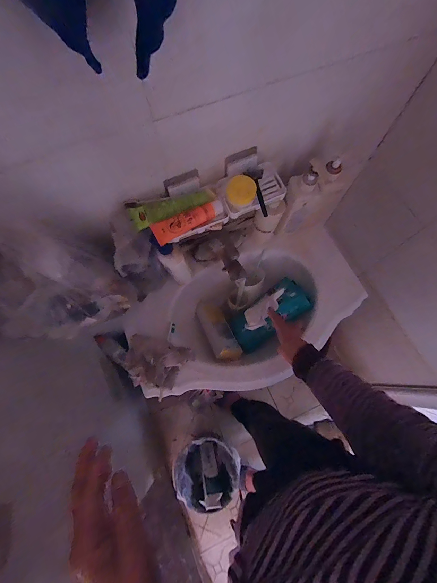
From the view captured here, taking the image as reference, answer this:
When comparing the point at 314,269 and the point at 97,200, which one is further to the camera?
the point at 314,269

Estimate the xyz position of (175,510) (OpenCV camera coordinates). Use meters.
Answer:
(-0.190, 0.972, 1.173)

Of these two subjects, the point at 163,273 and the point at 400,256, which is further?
the point at 400,256

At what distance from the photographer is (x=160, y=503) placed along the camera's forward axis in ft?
3.817

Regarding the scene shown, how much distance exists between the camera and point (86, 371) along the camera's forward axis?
0.894 metres

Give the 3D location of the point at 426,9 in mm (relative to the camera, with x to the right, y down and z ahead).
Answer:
(387, -523, 490)

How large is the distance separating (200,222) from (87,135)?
0.759 ft

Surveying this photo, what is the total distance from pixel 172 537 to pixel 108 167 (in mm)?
1429

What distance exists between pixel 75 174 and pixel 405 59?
71.0cm

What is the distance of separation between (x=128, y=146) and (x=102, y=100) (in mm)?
71

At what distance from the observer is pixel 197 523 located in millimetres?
1168

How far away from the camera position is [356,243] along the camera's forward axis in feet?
2.855

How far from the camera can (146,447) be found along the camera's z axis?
118.0cm

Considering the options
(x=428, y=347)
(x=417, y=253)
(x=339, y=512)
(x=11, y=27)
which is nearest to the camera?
(x=339, y=512)

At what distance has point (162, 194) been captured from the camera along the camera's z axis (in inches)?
20.10

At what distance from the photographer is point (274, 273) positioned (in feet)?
2.408

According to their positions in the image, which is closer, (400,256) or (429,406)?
(400,256)

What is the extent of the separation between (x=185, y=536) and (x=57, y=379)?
0.953 meters

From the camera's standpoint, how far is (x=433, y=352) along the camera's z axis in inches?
31.19

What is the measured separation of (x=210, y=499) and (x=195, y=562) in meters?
0.394

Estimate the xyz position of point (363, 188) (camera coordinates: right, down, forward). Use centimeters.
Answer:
(42.6, -30.0, 77.3)

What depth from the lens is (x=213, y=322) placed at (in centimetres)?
74.2

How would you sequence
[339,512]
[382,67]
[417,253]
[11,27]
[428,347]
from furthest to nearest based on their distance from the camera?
[428,347], [417,253], [382,67], [11,27], [339,512]
